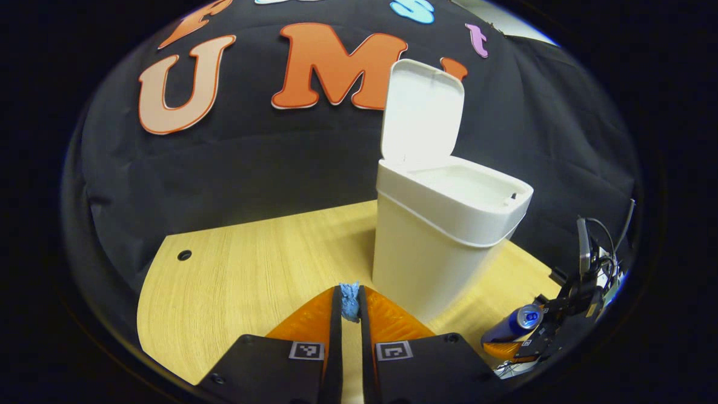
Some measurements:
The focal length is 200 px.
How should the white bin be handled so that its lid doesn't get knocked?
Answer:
Grip the body, avoiding the raised lid.
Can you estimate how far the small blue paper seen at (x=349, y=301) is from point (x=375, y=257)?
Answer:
256 mm.
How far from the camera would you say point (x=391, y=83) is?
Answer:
237 mm.
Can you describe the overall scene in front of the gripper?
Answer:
A pale wood-grain table stands in front of a dark cloth backdrop decorated with colourful letters. A white bin with its lid open sits on the table, and the gripper's fingers reach in from the bottom with something small and blue at their tips. To the right there is a blue can beside some dark equipment and cables.
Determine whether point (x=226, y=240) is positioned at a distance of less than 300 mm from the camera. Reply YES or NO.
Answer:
NO.
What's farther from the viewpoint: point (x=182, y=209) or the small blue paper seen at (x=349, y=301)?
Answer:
Point (x=182, y=209).
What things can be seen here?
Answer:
White bin, wooden table, colourful letters, dark cloth, blue can, small blue item, gripper, cables
